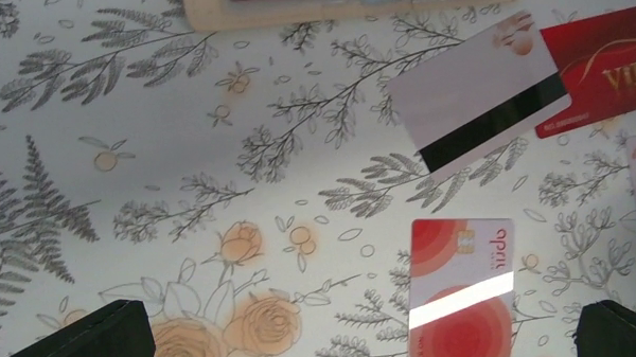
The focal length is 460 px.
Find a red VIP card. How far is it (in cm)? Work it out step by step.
Location: (603, 47)
Edge pixels: (579, 20), (604, 118)
Apparent span = √((604 − 579)² + (118 − 20)²) = 101 px
Real span ≈ 5.3 cm
Distance from the camera = focal length × real span / apparent span = 460 × 5.3 / 101 = 24.1 cm
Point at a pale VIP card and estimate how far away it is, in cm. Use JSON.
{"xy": [462, 248], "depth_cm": 22.3}
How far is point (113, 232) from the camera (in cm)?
19.0
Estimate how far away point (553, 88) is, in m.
0.23
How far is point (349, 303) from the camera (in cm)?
21.2
